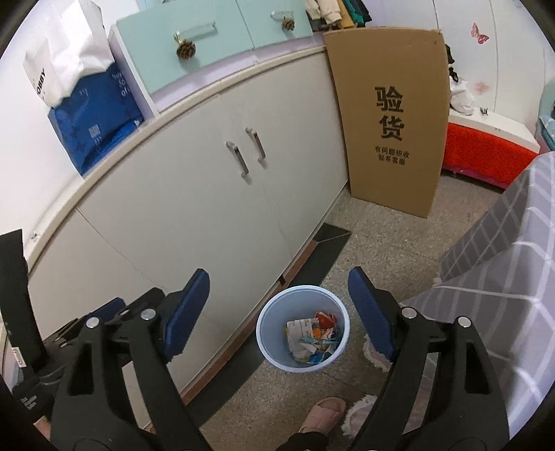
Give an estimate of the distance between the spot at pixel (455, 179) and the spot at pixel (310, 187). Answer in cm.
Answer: 94.9 cm.
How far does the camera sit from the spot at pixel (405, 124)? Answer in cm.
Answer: 65.5 cm.
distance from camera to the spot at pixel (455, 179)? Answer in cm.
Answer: 94.6 cm.
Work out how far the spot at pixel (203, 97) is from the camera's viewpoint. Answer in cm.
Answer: 39.3 cm.
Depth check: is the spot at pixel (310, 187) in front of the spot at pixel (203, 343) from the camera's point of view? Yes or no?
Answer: No.
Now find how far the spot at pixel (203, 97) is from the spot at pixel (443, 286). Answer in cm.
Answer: 52.4 cm.
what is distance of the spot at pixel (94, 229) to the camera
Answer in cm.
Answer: 29.1 cm.
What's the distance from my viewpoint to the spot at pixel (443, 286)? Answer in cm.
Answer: 17.3 cm.
